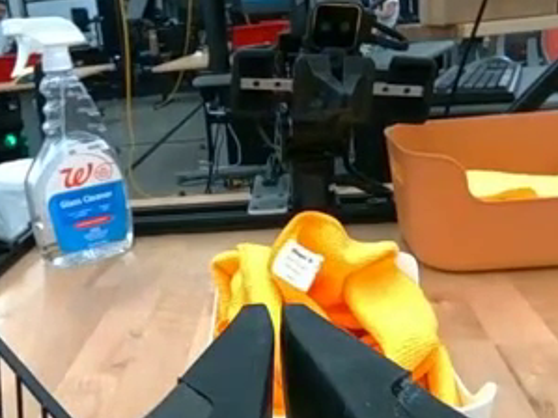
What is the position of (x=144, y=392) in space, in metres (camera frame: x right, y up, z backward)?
(-0.101, -0.137, -0.437)

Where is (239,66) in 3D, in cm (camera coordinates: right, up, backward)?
(-3.9, 13.4, -57.5)

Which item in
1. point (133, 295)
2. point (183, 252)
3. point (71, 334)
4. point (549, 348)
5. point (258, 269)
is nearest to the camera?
point (258, 269)

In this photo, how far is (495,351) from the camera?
466mm

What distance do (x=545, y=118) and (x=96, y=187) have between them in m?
0.519

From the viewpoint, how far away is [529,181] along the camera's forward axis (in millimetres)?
660

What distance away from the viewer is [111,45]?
215.49 inches

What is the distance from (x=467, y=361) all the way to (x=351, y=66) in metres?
0.280

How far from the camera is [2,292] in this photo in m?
0.639

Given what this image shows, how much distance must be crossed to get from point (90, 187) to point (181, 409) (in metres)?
0.663

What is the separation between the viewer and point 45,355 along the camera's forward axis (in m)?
0.499

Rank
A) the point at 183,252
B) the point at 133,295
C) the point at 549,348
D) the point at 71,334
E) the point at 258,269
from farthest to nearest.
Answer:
the point at 183,252 → the point at 133,295 → the point at 71,334 → the point at 549,348 → the point at 258,269

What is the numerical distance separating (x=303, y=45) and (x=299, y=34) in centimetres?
3.4

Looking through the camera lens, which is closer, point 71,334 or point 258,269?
point 258,269

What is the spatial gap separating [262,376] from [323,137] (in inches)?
25.91

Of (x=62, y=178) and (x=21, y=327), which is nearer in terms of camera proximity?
(x=21, y=327)

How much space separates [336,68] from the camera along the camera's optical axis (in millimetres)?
576

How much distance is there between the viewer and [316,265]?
1.087ft

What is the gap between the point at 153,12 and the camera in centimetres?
544.5

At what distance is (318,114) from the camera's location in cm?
55.8

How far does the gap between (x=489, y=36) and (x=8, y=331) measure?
2320 millimetres

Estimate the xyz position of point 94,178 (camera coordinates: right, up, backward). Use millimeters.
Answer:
(-218, 36, -695)

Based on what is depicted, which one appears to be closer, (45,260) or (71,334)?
(71,334)
